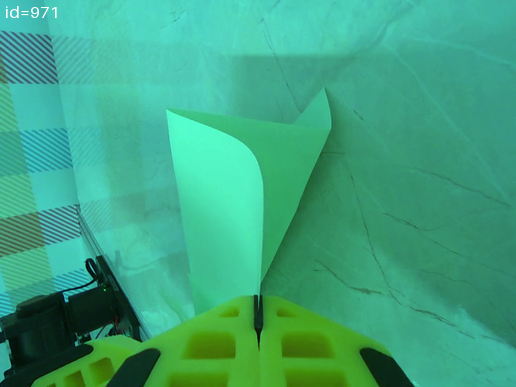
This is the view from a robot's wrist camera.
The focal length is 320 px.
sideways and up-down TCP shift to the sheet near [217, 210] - 2 centimeters to the left and 0 centimeters up.
